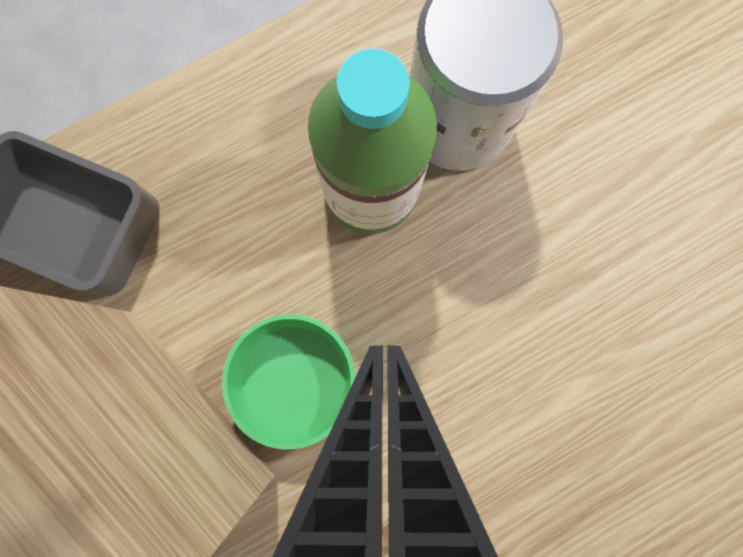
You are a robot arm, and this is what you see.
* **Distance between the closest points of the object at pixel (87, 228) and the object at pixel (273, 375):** 8.8 cm
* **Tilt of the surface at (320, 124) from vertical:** 32 degrees
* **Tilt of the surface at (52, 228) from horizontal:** 0 degrees
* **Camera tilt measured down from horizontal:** 82 degrees
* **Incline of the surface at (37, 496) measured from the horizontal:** 0 degrees
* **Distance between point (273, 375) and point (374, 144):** 17.4 cm
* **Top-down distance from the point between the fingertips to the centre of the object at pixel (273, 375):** 5.2 cm
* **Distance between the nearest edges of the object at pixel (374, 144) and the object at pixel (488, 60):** 0.7 cm
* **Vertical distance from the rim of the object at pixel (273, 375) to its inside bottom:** 2.4 cm
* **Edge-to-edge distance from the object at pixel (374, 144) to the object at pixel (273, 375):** 6.5 cm
